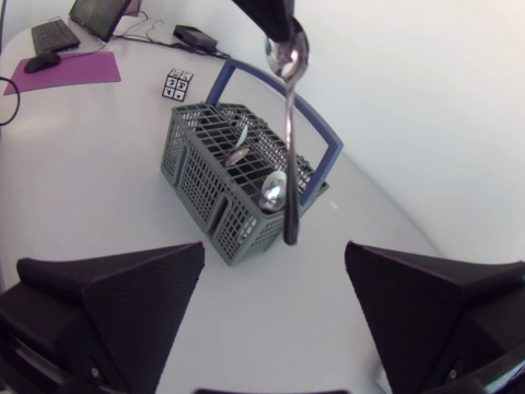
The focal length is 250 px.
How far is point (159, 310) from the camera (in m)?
0.067
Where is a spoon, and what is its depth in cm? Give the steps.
Location: (271, 201)
Opposite edges: (271, 211), (273, 172)
Apparent size = √((273 − 271)² + (211 − 172)²) = 39 px
True size ≈ 4.3 cm
Distance = focal length × true size ÷ apparent size = 250 × 4.3 ÷ 39 = 27.6 cm
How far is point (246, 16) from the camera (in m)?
0.906
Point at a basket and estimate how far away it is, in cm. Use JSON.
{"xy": [218, 190], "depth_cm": 30.1}
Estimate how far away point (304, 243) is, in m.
0.429
